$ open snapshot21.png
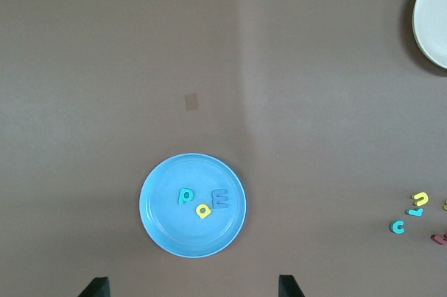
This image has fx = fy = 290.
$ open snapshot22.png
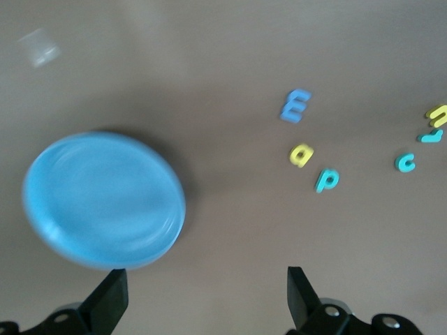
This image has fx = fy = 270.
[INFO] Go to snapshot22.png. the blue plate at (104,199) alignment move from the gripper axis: Left 15.3cm, then up 0.6cm.
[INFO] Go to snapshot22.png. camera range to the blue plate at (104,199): 36.3cm.
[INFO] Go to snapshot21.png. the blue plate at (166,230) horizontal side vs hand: Left.
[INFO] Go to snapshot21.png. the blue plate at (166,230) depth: 54.9cm.
